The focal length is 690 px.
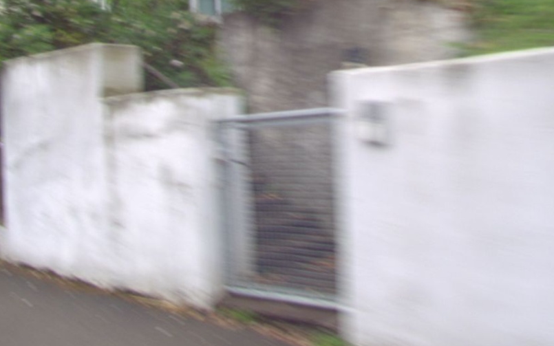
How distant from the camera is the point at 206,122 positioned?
493 cm

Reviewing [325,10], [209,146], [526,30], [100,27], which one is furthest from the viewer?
[100,27]

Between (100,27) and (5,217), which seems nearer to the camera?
(5,217)

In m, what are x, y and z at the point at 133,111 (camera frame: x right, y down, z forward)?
(-1.10, -0.46, 5.34)

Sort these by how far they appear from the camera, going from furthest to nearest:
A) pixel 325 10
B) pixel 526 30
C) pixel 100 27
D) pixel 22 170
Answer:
pixel 100 27 → pixel 22 170 → pixel 325 10 → pixel 526 30

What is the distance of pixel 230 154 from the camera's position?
4978mm

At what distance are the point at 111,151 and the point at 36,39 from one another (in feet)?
7.62

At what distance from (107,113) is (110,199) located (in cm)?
67

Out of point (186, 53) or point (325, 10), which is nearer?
point (325, 10)

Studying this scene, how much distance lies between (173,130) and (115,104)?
0.74 m

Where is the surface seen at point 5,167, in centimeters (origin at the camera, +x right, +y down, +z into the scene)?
(-266, -7, 695)

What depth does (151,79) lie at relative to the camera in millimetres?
6067

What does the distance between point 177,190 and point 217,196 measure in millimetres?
293

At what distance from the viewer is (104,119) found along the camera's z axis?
563cm

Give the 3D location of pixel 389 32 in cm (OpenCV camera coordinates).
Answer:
(97, -117, 577)

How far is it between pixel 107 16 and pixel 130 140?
350 cm

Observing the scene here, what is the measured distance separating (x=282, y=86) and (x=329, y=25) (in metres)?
0.76

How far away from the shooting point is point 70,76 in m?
6.00

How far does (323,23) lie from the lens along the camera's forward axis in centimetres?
630

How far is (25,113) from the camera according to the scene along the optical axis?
6643 mm

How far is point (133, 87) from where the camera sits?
19.6 ft

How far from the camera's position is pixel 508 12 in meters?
4.48

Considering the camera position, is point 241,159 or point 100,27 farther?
point 100,27
